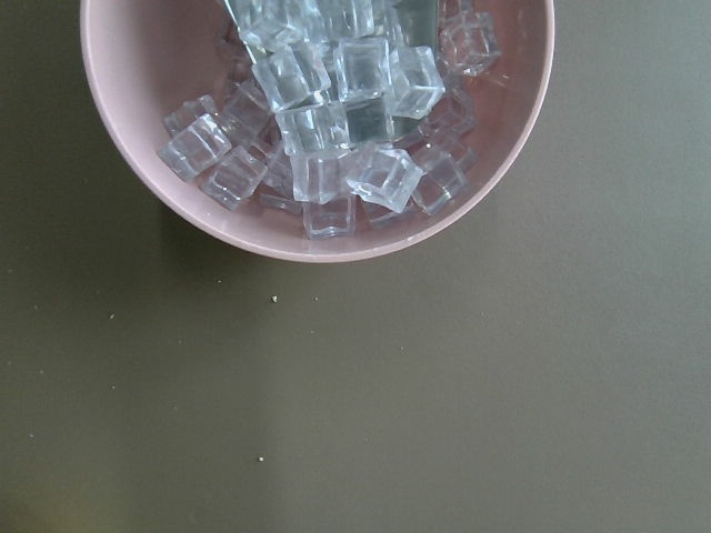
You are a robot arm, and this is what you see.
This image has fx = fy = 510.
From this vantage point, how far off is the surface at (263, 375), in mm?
Somewhere near 318 millimetres.
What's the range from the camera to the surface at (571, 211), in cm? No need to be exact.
That's 32 centimetres.
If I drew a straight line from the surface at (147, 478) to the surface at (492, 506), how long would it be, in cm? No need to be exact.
approx 22 centimetres
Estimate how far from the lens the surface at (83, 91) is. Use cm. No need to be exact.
Somewhere near 31 centimetres.
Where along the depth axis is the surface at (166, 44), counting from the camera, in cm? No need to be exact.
The depth is 26 centimetres.
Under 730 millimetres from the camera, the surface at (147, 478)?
yes
